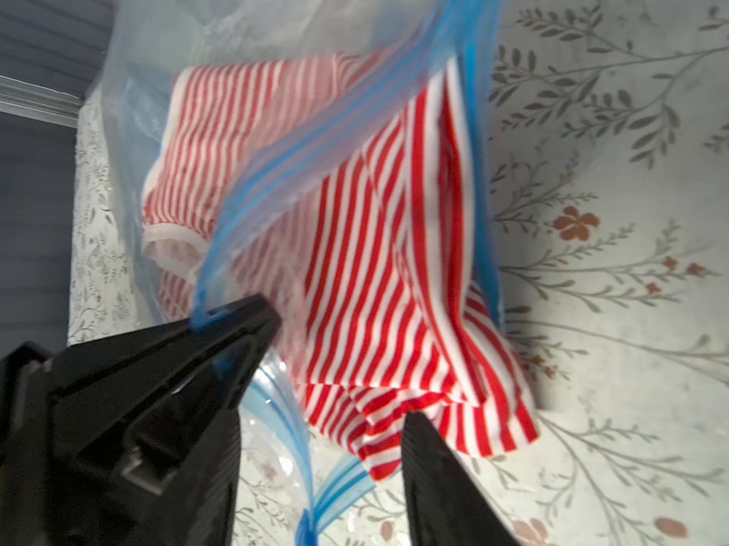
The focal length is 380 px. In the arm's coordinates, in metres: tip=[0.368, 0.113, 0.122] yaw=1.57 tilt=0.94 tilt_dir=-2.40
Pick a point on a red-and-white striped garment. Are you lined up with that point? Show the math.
Red-and-white striped garment: at (406, 347)
Going straight down, the gripper lands at: (452, 383)
Error right in the picture ~ -0.018 m
Error up in the picture ~ 0.011 m
Picture right, in the arm's axes = (cos(yaw), sin(yaw)) = (cos(1.57), sin(1.57)) = (0.001, 1.000)
Picture up, in the arm's axes = (-sin(yaw), cos(yaw)) = (-1.000, 0.001)
Move = error right * picture right + error up * picture up = -0.018 * (0.001, 1.000) + 0.011 * (-1.000, 0.001) = (-0.011, -0.018) m
New position = tip + move = (0.368, 0.113) + (-0.011, -0.018) = (0.357, 0.095) m
Length of the move = sqrt((-0.011)**2 + (-0.018)**2) = 0.021 m
Lined up (within 0.02 m)? 0.021 >= 0.02, so no
